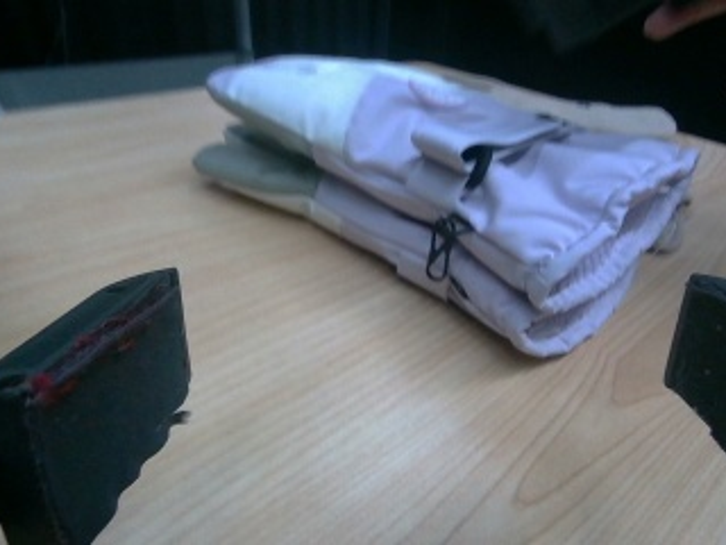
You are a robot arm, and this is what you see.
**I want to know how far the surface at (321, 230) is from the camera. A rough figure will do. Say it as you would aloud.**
eleven inches

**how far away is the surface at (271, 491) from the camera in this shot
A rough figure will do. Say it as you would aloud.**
six inches

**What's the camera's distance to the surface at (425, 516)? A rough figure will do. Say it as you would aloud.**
five inches

